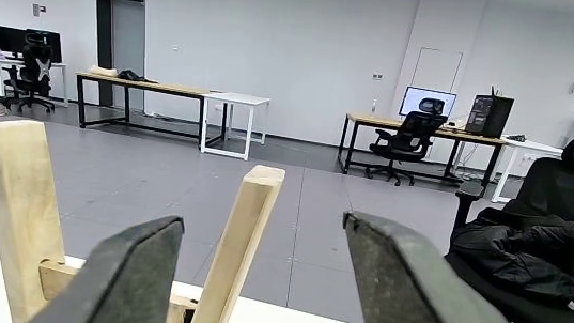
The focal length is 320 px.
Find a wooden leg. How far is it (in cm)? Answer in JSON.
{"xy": [260, 187], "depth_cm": 13.9}
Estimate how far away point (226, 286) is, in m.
0.15
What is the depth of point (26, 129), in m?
0.18
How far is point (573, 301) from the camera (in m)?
0.91
